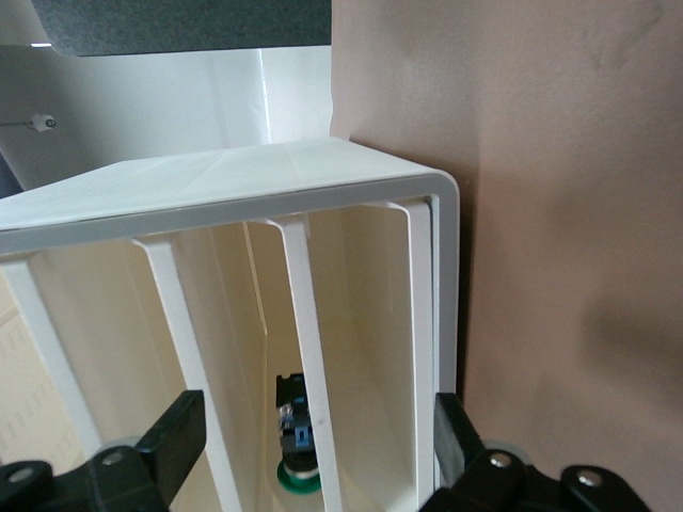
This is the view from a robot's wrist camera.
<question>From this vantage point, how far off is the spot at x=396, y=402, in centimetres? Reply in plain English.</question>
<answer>Seen from the camera, the spot at x=396, y=402 lies at a depth of 37.8 cm.</answer>
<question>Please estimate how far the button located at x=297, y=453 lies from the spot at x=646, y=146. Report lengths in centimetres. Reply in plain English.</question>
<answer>The direct distance between the button located at x=297, y=453 and the spot at x=646, y=146 works out to 25.5 cm.</answer>
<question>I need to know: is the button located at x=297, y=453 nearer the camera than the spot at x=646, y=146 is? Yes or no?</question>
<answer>No</answer>
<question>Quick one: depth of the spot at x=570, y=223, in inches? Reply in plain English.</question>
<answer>From the viewpoint of this photo, the spot at x=570, y=223 is 5.8 in away.</answer>
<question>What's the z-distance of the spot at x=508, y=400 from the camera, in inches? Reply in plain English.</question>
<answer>The spot at x=508, y=400 is at a depth of 8.1 in.</answer>
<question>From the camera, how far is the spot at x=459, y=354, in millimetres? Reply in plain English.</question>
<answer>Seen from the camera, the spot at x=459, y=354 lies at a depth of 262 mm.</answer>
